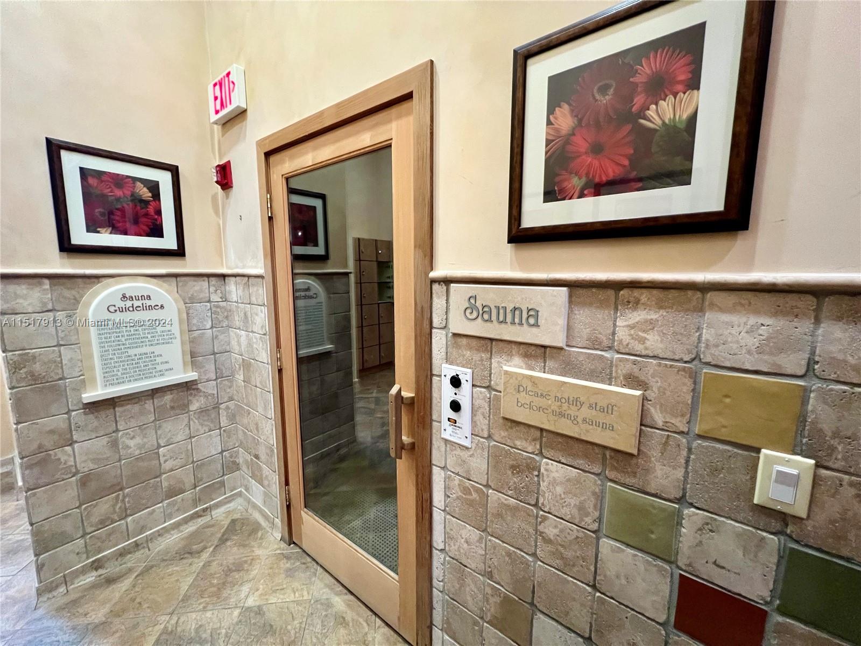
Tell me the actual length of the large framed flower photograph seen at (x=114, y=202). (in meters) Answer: ~0.6 m.
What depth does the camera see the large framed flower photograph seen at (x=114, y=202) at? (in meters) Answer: ~1.5 m.
